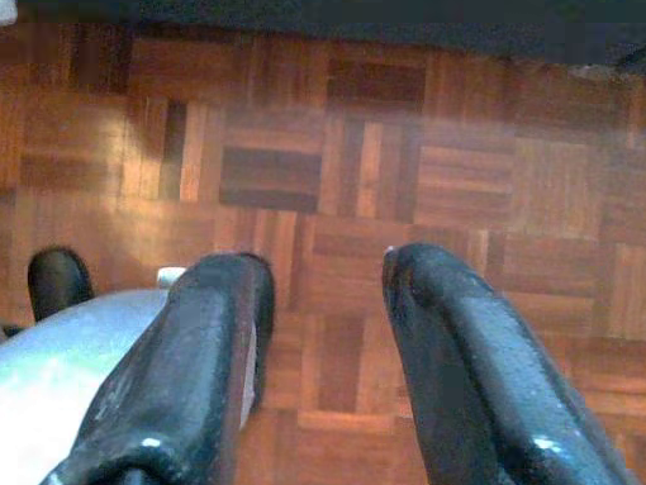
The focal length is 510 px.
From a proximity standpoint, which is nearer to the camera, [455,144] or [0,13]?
[0,13]

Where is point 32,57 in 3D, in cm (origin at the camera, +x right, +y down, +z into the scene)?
(-37.4, -23.8, 63.0)

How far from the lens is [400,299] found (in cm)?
9.3

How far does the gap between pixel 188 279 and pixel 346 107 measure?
0.63m

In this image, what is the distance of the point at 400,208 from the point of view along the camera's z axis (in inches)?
27.24

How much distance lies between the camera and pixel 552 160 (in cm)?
71.2

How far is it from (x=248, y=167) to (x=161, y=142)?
4.65 inches

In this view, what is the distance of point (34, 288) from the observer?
2.042ft

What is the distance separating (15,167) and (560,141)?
2.399ft

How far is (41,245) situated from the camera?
0.64 m

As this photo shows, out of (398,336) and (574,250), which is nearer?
(398,336)

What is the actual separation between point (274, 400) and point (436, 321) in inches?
25.66

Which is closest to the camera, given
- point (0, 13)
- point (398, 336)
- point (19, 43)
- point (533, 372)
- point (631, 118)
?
point (533, 372)

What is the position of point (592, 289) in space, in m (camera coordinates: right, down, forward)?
(0.376, 0.066, 0.726)

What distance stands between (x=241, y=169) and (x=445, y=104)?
28.8 centimetres

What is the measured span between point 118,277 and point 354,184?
1.100 ft

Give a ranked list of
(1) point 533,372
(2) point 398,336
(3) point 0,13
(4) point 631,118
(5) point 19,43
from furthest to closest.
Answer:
(4) point 631,118 > (5) point 19,43 > (3) point 0,13 > (2) point 398,336 > (1) point 533,372

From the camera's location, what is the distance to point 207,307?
0.07 meters

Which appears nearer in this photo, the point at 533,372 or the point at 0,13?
the point at 533,372

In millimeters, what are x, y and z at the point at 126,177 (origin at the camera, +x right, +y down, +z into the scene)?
(-259, -84, 649)

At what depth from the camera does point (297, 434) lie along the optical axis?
0.69 meters

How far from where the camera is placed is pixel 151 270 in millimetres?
658

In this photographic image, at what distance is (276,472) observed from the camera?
0.69 metres
